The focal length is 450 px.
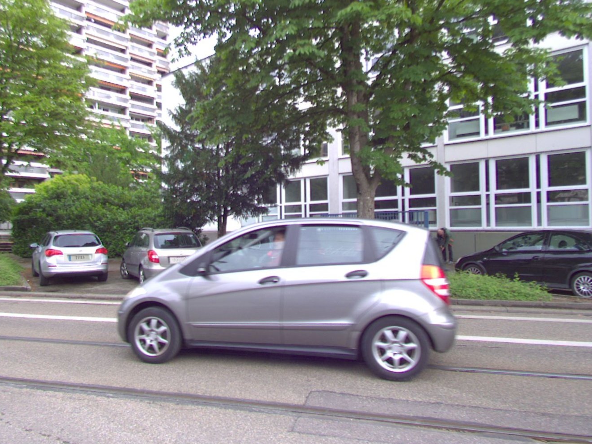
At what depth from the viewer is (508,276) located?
4163mm

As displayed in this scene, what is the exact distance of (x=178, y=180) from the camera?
16.7 m

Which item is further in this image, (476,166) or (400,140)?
(476,166)

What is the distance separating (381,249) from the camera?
14.6 ft

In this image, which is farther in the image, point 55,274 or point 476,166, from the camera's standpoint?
point 476,166

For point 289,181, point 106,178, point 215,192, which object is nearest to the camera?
point 215,192

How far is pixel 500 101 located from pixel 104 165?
121 ft

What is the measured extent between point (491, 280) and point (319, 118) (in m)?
11.3

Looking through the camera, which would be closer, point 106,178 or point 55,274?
point 55,274

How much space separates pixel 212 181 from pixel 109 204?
8358mm

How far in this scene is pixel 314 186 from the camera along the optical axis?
28592mm

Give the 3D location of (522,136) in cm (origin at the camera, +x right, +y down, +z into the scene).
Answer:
(887, -327, 1830)

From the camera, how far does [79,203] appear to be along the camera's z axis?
67.1 ft

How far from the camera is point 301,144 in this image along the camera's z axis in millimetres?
16508

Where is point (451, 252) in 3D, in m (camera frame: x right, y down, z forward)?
(1.53, 0.29, 4.60)

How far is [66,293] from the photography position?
1035 centimetres

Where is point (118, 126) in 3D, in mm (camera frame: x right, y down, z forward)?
(-24212, -12698, 58625)

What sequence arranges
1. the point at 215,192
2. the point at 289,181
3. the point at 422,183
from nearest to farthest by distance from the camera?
1. the point at 215,192
2. the point at 289,181
3. the point at 422,183

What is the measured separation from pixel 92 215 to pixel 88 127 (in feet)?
12.5

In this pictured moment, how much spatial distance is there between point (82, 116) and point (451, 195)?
15.4 metres

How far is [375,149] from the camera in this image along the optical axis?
38.7 ft

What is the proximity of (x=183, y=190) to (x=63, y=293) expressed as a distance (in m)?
6.73

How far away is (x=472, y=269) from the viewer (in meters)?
4.19
